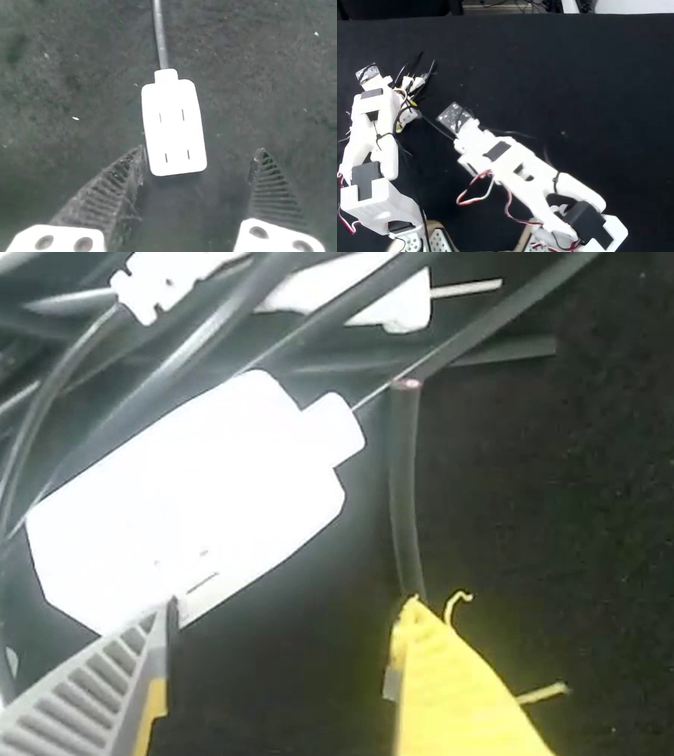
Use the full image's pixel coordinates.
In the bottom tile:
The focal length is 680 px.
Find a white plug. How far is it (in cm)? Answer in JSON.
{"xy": [197, 502], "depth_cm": 11.1}
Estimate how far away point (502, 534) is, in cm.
13.3
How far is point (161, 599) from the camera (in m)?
0.119
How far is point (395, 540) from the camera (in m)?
0.130
